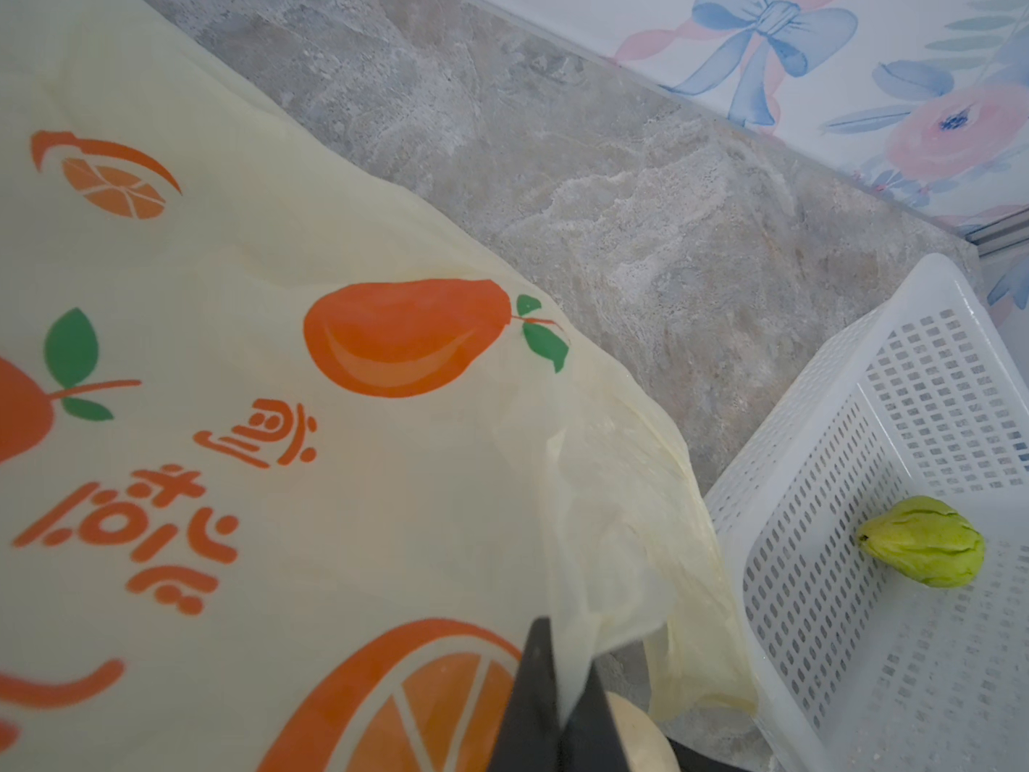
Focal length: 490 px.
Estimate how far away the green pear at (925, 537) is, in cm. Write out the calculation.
True size ≈ 6.4 cm
Opposite edges: (904, 575), (945, 504)
Size in pixels = √((945 - 904)² + (575 - 504)²) = 82 px
Distance = focal length × true size / size in pixels = 490 × 6.4 / 82 = 38.2 cm
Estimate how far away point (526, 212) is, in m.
0.331
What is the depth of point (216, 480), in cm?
19.4
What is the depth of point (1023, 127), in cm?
48.4
